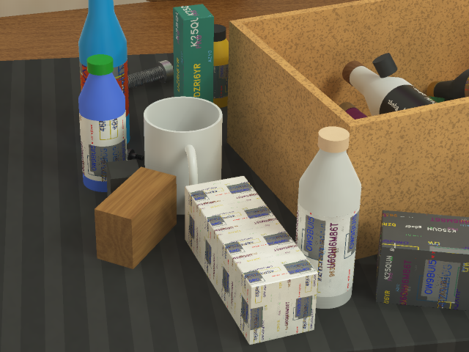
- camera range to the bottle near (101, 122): 4.1 feet.
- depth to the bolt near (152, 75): 5.1 feet.
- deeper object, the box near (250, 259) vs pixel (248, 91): Pixel (248, 91).
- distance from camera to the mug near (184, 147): 4.0 feet.
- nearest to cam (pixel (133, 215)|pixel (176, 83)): Pixel (133, 215).
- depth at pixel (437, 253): 3.6 feet.
